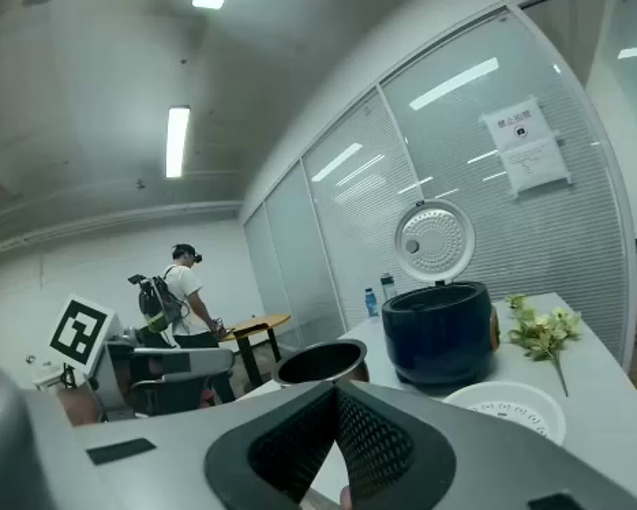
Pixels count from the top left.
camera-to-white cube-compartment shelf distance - white cube-compartment shelf not found
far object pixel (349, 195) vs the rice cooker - pixel (349, 195)
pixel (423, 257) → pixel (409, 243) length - 0.06 meters
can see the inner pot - yes
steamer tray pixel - (509, 409)
